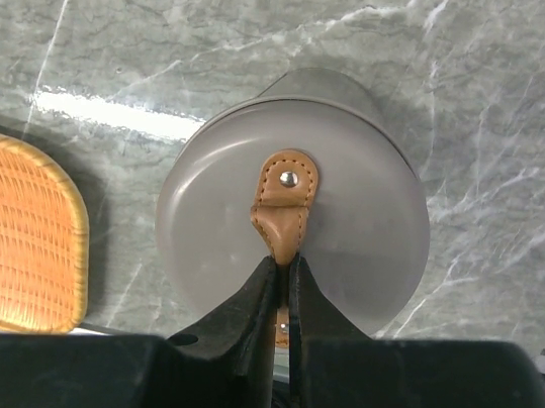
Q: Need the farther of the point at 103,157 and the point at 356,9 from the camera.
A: the point at 103,157
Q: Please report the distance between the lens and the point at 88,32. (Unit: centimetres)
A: 28.8 cm
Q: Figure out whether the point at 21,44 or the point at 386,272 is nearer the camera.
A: the point at 386,272
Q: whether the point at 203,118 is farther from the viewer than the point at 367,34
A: yes
